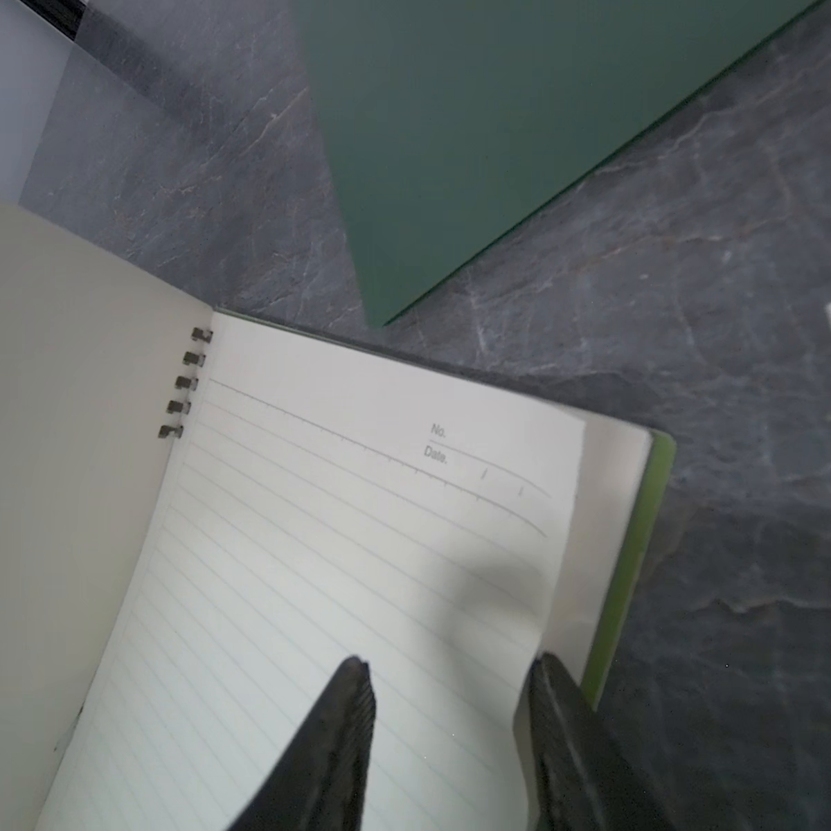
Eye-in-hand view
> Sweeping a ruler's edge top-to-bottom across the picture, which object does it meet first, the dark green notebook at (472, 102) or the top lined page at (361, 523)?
the dark green notebook
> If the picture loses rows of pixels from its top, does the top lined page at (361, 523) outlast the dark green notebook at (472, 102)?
yes
